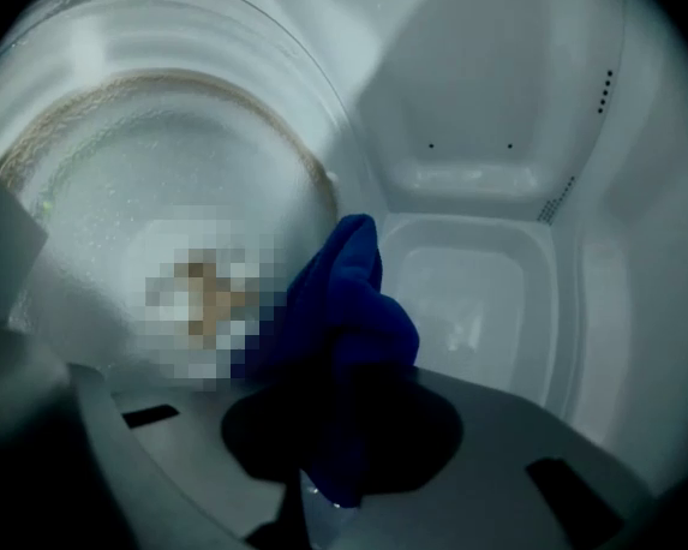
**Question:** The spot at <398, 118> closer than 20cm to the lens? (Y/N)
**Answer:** Y

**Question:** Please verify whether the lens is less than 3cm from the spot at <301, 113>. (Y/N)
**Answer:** N

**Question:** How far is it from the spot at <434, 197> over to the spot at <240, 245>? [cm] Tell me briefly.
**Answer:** 16.8cm or so.

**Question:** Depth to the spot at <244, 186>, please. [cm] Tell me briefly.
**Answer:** Somewhere near 6.8cm.

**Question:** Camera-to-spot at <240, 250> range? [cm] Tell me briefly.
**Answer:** It's roughly 7.2cm from the lens.

